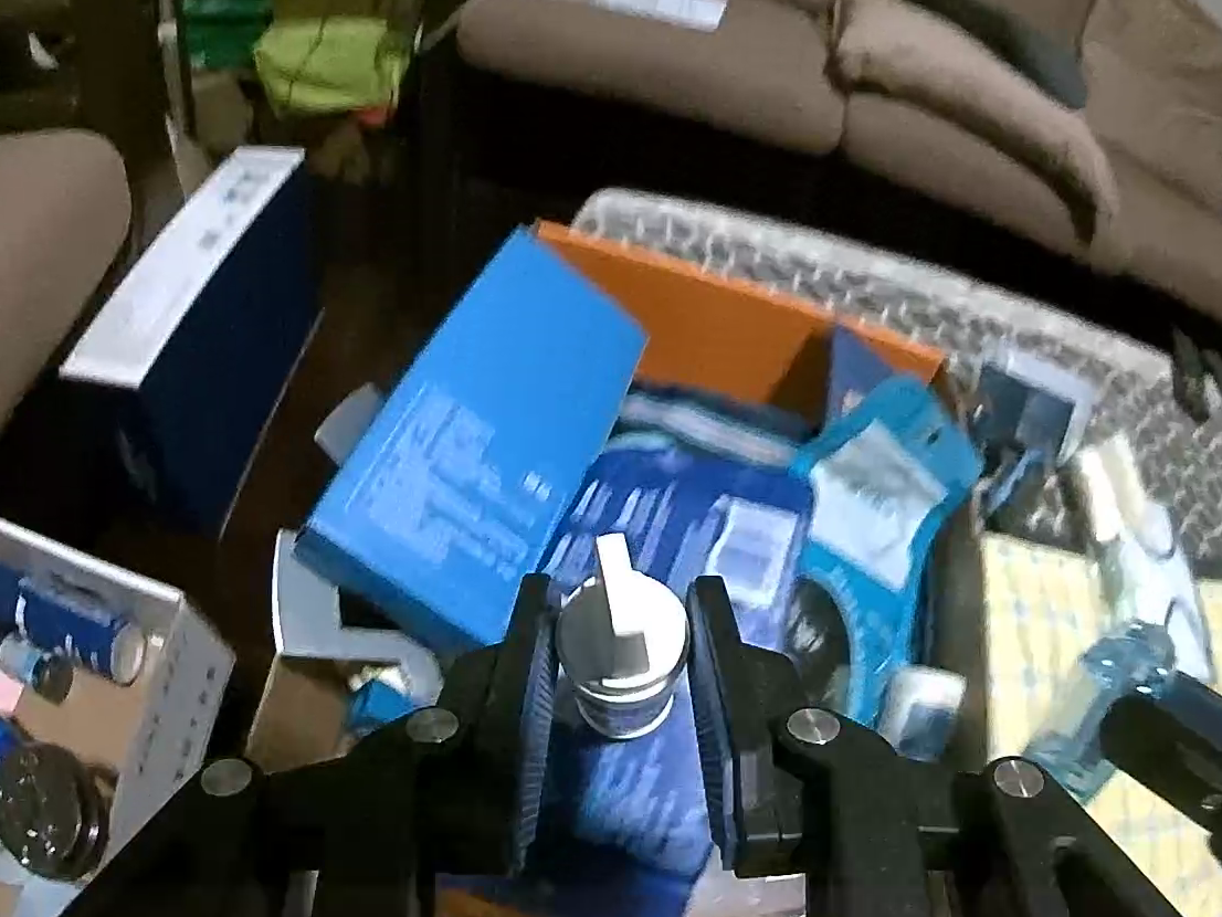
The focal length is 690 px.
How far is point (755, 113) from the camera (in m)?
0.916
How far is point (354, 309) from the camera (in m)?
0.963
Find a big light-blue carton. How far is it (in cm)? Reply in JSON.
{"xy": [450, 501], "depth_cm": 20.6}
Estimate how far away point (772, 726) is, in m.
0.079
